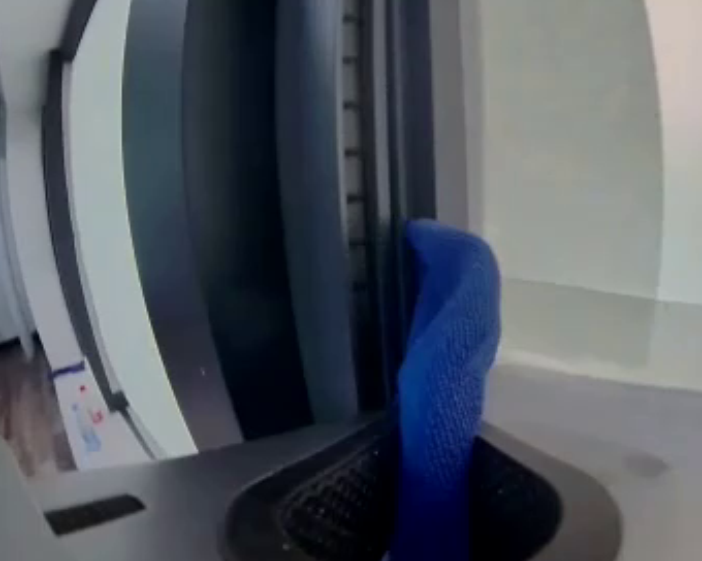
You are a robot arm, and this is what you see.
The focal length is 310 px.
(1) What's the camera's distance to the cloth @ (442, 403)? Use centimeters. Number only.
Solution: 7.8
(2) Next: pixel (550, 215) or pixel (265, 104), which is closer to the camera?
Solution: pixel (265, 104)
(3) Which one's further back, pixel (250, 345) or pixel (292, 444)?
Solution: pixel (250, 345)
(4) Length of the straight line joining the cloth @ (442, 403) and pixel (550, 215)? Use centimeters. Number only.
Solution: 9.9
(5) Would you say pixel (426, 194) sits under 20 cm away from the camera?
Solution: yes
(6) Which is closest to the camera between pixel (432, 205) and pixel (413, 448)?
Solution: pixel (413, 448)
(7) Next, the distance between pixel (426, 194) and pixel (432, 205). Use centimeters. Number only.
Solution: 0.4
